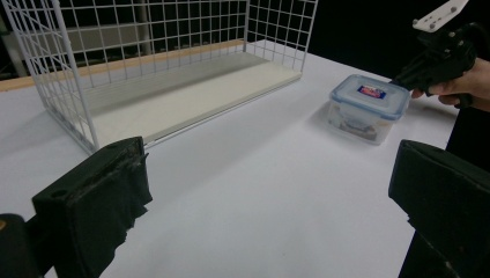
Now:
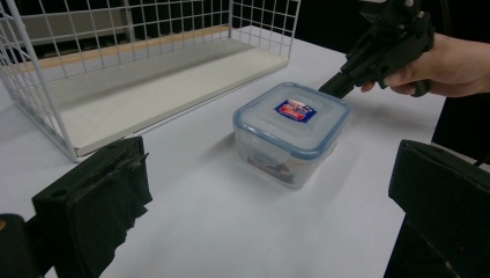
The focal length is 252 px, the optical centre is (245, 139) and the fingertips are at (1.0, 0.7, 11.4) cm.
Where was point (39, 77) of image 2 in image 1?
[77, 84]
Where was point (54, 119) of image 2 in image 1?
[86, 125]
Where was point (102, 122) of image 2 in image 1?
[126, 129]
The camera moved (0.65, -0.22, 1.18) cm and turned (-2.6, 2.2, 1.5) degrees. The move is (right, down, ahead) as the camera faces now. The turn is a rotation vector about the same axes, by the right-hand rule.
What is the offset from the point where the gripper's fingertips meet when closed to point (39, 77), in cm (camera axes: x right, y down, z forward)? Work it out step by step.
Match in image 1: (77, 84)
Lens distortion: small
Without the rotation = (77, 84) rotated by (2.6, -2.2, -1.5) degrees = (59, 75)
Disparity in x = 59 - 39 = 20 px
Pixels from centre = 59 - 245 = -186 px
Depth = (focal length * move right - pixels from centre * move ahead) / disparity = (252 * 0.65 - (-186) * 1.18) / 20 = (163.8 - (-219.48)) / 20 = 383.28 / 20 = 19.2 cm
Right of the camera: about -15.9 cm
Down from the camera: about -4.8 cm
Offset = (right, down, depth) - fingertips = (-15.9, -4.8, 19.2) - (1.0, 0.7, 11.4) = (-16.9, -5.5, 7.8) cm
Would closing now pinch that exact spot? no
